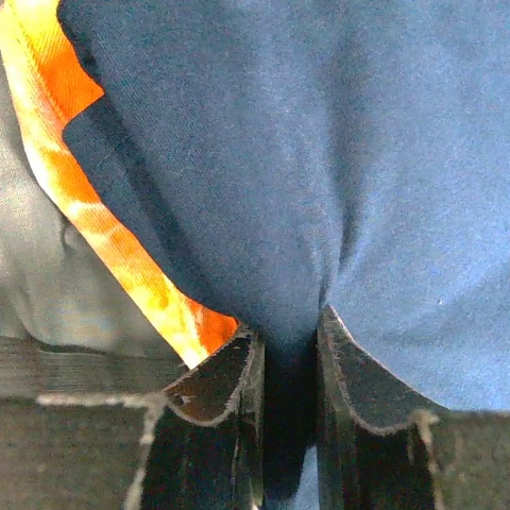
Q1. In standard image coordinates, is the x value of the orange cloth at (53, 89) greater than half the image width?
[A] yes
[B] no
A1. B

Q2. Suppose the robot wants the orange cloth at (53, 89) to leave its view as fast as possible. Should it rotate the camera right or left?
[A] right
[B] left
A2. A

